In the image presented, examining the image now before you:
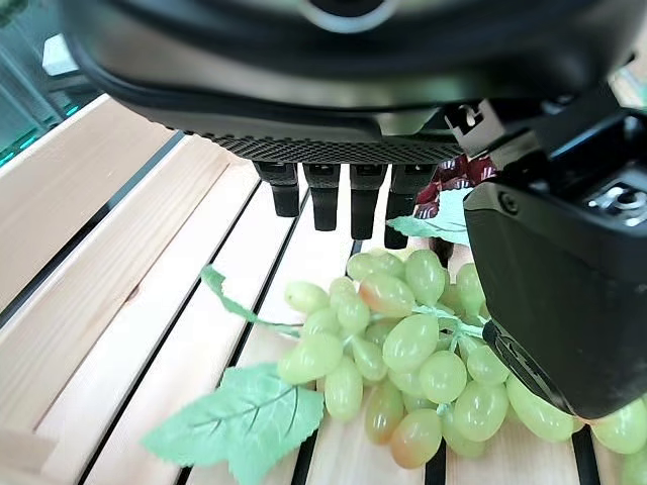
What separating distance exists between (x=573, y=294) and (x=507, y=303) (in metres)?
0.019

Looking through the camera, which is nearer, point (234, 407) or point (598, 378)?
point (598, 378)

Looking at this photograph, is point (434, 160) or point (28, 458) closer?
point (434, 160)

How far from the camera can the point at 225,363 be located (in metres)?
0.227

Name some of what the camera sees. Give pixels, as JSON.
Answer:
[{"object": "green grapes", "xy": [414, 354]}]

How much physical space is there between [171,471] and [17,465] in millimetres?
98

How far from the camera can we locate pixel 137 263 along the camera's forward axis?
30.3 cm

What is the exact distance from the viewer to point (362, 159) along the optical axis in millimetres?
83

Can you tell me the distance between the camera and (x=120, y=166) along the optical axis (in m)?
0.297

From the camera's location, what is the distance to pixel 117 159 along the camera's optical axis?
294 millimetres

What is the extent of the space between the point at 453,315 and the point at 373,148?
0.361 ft

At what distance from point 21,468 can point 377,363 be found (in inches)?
9.24

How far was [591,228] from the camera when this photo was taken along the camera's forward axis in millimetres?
49

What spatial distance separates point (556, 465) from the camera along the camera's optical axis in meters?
0.143

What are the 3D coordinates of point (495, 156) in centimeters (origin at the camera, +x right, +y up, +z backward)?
(3.1, 2.0, -6.2)

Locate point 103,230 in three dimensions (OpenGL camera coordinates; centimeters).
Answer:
(-21.1, 2.0, -27.7)

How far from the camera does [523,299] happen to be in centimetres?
7.0

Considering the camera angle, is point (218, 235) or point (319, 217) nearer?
point (319, 217)
